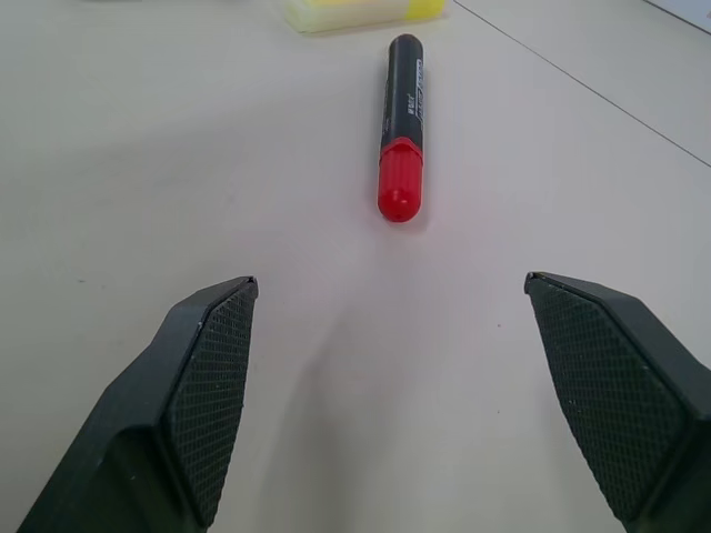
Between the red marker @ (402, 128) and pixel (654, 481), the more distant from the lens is the red marker @ (402, 128).
